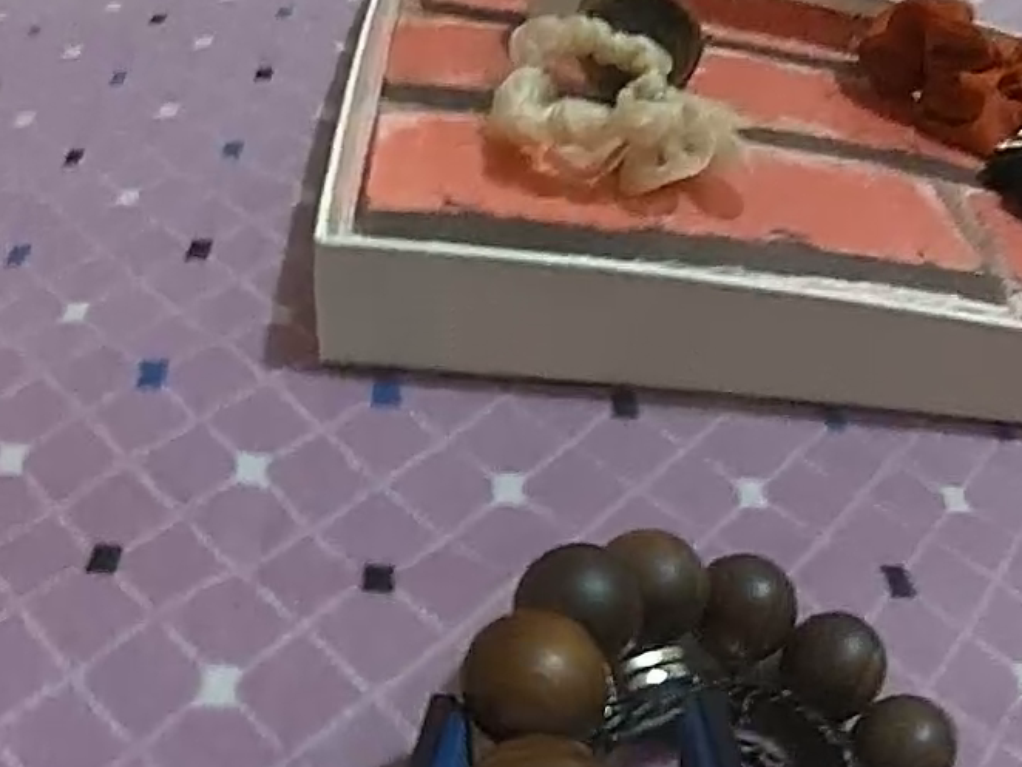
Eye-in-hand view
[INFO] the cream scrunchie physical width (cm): 7.4
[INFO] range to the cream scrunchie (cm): 26.1
